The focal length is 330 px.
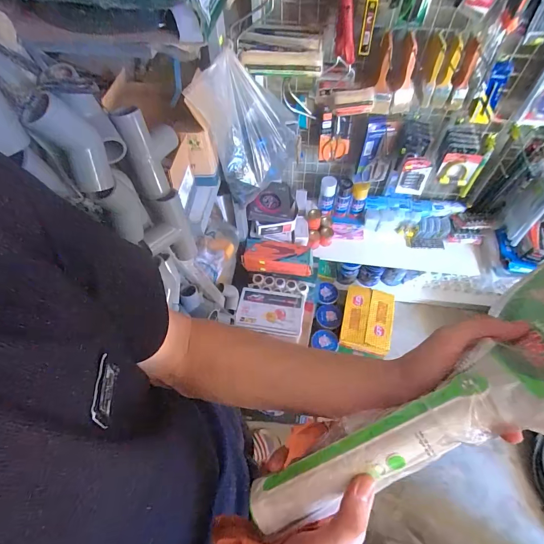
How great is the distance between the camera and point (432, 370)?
295 mm

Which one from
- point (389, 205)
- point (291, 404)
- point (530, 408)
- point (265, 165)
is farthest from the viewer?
point (389, 205)

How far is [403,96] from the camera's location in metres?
0.975

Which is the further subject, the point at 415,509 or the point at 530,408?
the point at 415,509

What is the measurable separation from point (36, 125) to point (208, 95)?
599mm

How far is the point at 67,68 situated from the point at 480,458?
67.48 inches

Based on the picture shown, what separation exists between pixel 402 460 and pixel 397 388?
6.4 cm

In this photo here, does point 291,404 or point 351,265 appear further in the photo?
point 351,265

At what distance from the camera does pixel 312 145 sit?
1.275 metres

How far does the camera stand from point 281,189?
1.384m

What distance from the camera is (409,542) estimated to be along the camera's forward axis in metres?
1.063

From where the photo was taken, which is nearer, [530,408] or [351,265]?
[530,408]

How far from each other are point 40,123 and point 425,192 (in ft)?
4.758

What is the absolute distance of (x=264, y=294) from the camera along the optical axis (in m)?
1.147

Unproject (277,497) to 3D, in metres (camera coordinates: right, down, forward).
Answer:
(0.005, 0.187, 0.284)

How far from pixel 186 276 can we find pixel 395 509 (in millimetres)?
1146

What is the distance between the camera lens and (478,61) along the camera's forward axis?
89.8 centimetres

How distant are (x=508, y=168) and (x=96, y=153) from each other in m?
1.421

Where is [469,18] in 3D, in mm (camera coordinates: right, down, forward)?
(531, -681, 853)

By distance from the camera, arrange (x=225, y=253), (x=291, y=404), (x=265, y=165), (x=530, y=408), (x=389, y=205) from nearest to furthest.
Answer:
(x=530, y=408) < (x=291, y=404) < (x=265, y=165) < (x=225, y=253) < (x=389, y=205)

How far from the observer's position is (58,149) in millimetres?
286

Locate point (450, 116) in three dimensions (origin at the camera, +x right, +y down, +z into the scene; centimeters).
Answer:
(61.4, -53.5, 111.0)

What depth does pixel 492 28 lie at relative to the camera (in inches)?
33.68
